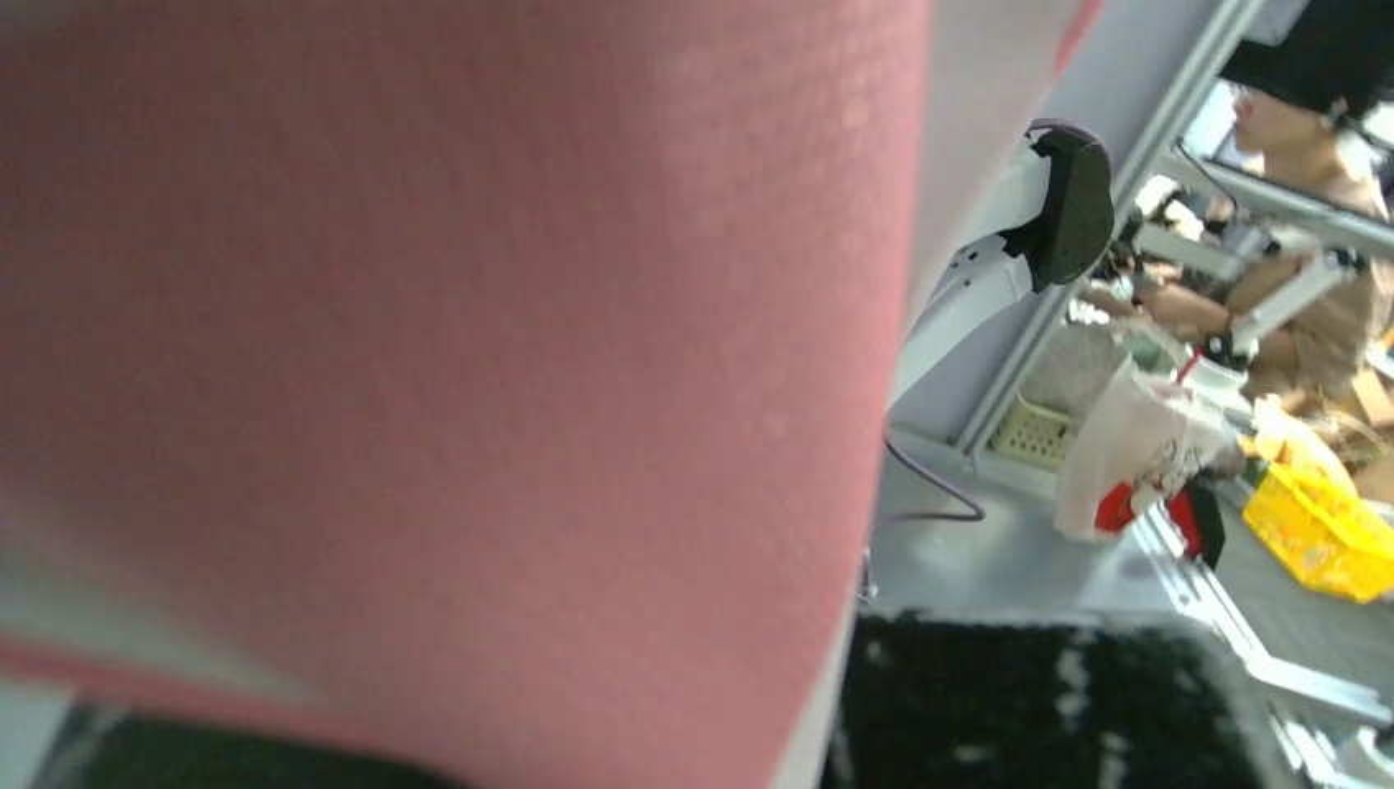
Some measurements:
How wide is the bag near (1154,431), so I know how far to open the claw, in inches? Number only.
4.3
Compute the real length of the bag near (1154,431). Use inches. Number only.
7.3
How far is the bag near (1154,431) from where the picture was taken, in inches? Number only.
26.6
